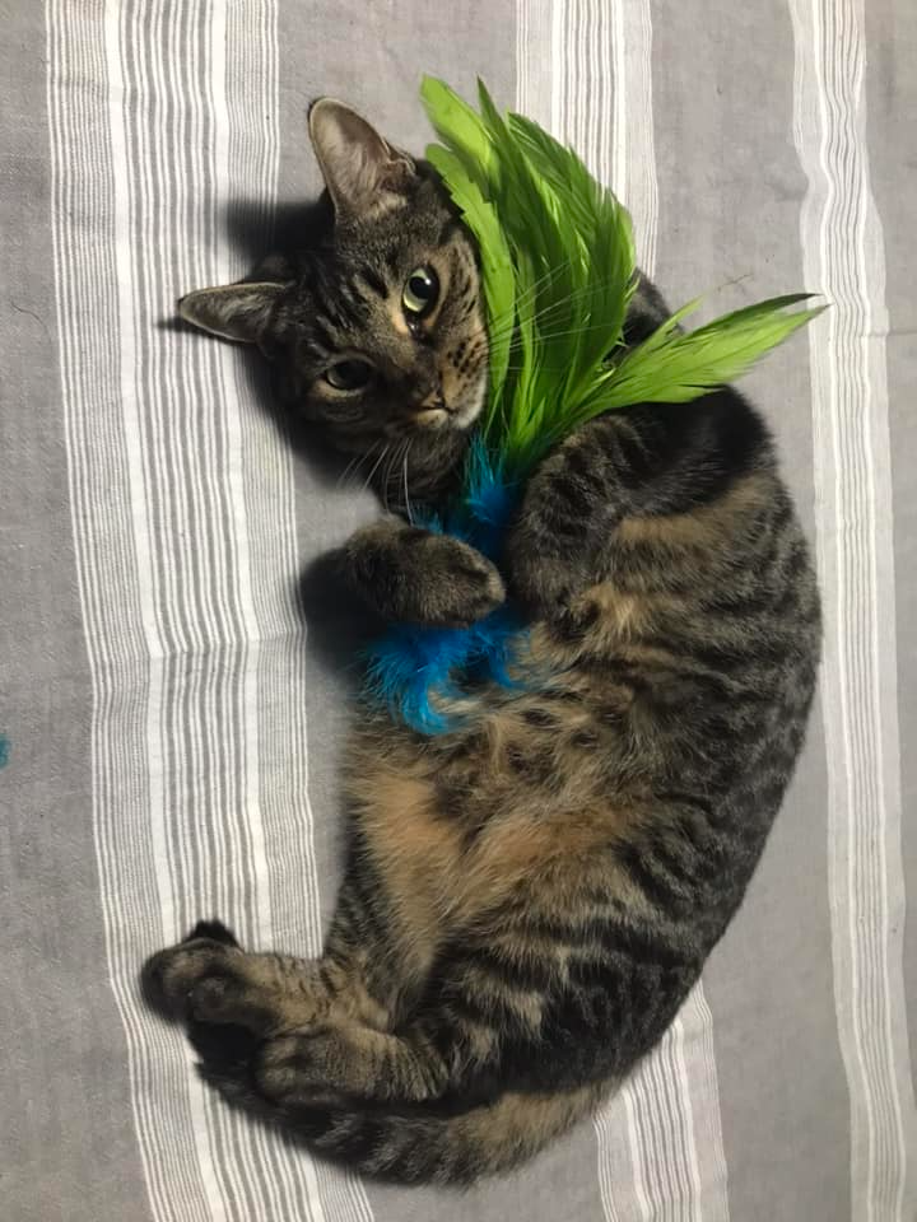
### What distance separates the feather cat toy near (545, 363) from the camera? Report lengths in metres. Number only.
0.436

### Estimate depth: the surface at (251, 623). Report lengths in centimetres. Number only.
45.8

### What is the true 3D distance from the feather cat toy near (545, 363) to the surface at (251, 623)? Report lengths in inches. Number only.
5.6

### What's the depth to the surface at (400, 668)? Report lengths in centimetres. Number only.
46.0

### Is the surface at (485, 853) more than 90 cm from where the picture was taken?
no

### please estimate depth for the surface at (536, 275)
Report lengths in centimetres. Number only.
43.3

